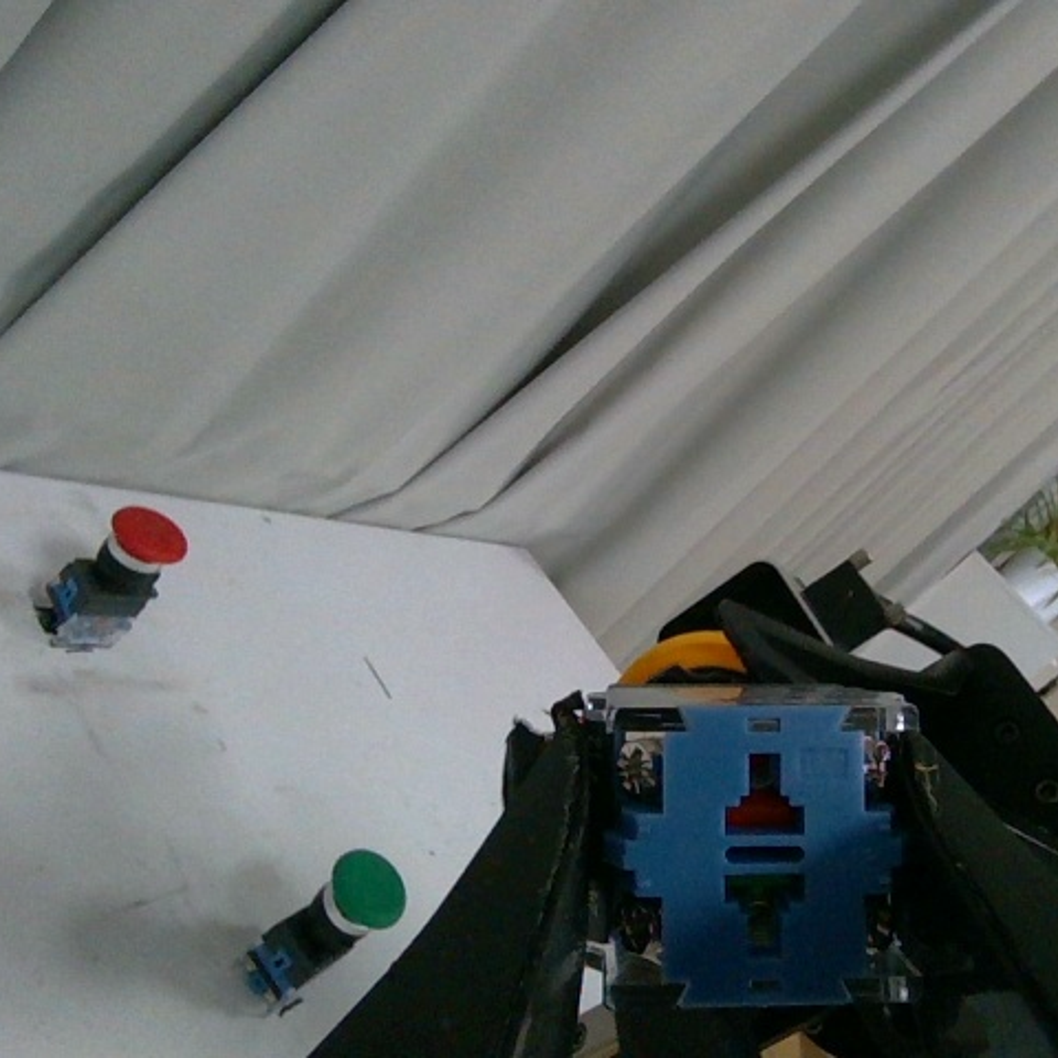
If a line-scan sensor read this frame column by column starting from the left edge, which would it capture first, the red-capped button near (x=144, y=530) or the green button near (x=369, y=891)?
The red-capped button
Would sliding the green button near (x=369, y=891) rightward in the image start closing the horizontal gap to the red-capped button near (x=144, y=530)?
No
